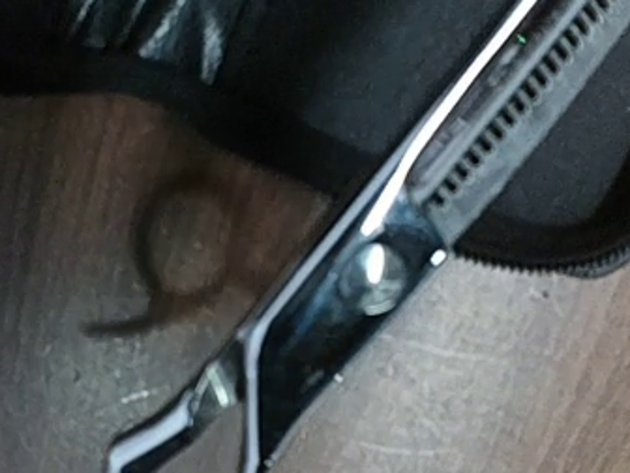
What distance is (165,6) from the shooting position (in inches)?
4.34

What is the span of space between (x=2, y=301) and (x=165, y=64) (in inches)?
2.52

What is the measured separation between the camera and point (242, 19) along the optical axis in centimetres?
11.1

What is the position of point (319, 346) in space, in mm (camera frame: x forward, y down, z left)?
(75, 13, -1)

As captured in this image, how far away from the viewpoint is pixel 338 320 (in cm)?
7.4

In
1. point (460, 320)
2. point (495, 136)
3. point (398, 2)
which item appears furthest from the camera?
point (460, 320)

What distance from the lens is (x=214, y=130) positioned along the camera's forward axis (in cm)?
11.9

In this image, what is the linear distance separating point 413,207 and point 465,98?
0.045ft

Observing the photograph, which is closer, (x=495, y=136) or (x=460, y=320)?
(x=495, y=136)

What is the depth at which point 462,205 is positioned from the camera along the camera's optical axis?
7.2 cm

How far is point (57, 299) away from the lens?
0.421 ft

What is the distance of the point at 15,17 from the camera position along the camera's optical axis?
0.352 feet

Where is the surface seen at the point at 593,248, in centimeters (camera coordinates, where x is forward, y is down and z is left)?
(12.3, 0.2, -5.8)

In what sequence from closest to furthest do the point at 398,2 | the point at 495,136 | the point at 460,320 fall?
the point at 495,136 < the point at 398,2 < the point at 460,320

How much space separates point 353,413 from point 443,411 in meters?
0.021

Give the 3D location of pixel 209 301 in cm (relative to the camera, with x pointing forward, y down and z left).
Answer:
(12.9, 1.3, 2.2)

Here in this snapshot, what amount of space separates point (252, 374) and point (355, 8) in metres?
0.069

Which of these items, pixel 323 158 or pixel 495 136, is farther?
pixel 323 158

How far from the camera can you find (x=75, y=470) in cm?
14.0

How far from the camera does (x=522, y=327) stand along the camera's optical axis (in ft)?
0.433

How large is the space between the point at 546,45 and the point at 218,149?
0.069 metres

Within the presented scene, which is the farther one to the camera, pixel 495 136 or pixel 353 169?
pixel 353 169

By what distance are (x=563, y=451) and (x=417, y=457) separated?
0.123 ft
